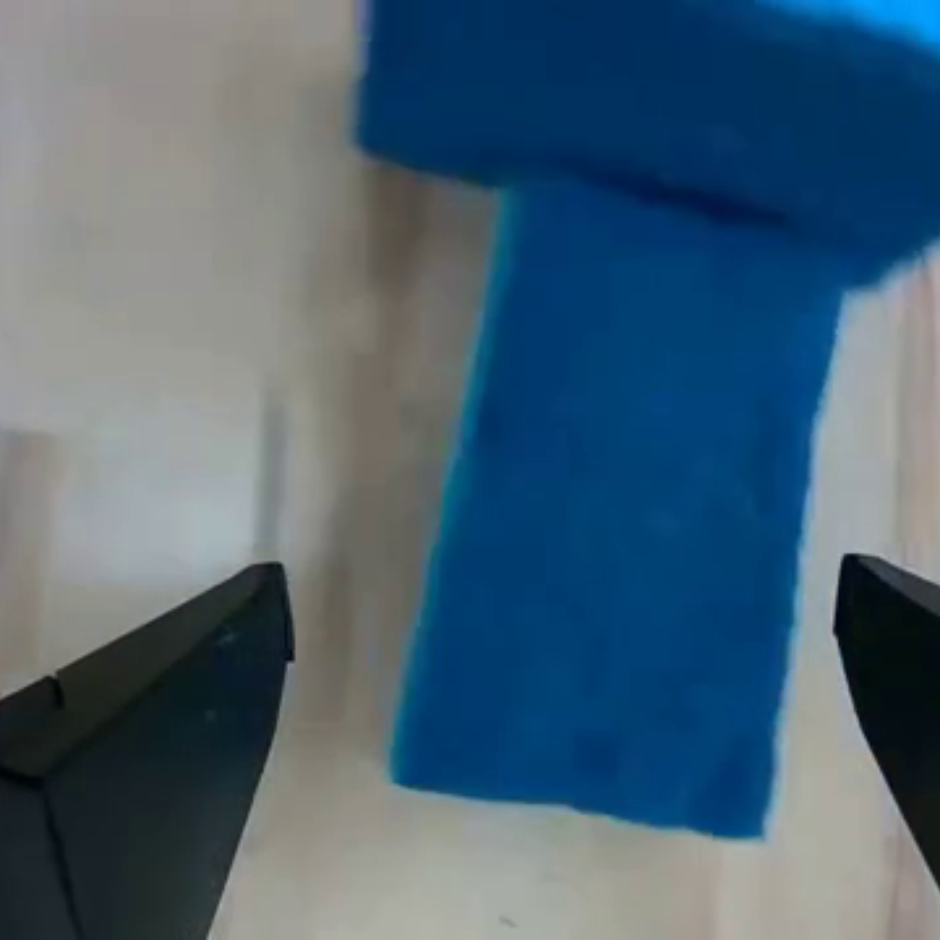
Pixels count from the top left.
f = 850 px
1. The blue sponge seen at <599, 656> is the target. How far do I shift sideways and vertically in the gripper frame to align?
It's 0.2 inches to the right and 0.9 inches down.
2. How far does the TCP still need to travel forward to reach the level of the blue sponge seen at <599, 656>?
Still 1.0 inches.
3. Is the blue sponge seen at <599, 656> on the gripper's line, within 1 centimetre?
nope
